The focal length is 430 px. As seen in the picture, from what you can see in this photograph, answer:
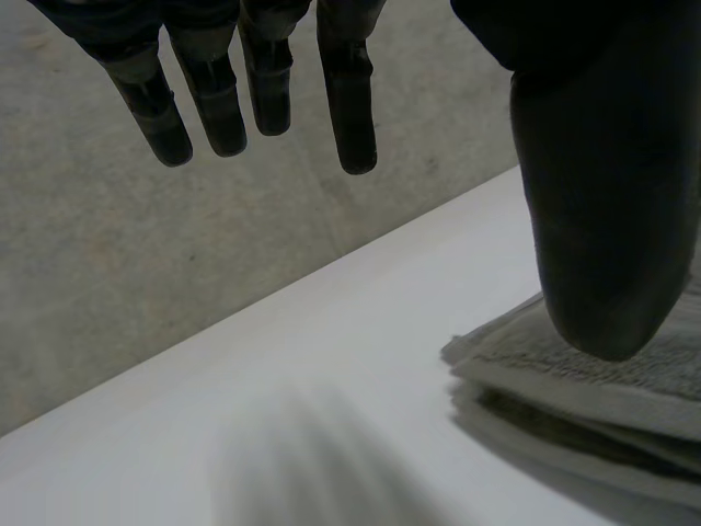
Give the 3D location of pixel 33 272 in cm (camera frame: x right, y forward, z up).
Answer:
(-39.6, 53.1, -0.7)

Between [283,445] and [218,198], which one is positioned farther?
[218,198]

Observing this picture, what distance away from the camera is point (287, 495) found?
0.782 feet

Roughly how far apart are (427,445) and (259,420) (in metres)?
0.147

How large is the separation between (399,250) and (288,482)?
1.287 feet

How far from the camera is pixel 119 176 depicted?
21.87 inches

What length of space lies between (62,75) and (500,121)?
683 mm

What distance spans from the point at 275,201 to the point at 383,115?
0.228 m

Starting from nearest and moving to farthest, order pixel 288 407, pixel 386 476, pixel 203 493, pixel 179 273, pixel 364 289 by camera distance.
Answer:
pixel 386 476, pixel 203 493, pixel 288 407, pixel 364 289, pixel 179 273

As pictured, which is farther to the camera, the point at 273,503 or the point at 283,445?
the point at 283,445

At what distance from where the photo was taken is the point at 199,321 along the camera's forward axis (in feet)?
2.022

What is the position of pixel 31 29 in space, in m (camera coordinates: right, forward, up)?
(-0.375, 0.500, 0.278)

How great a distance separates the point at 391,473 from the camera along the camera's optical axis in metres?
0.223

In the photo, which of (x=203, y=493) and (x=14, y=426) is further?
(x=14, y=426)

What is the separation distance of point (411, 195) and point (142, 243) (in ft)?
1.390

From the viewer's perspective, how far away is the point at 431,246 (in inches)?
22.09

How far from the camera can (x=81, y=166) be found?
1.762 feet

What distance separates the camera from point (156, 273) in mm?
587

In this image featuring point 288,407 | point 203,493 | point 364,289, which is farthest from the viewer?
point 364,289

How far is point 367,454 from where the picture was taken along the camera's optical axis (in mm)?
245

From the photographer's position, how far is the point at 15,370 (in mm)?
535

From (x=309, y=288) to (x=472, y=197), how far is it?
0.322 m

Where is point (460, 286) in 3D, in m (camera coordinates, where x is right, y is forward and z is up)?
(0.103, 0.405, -0.019)
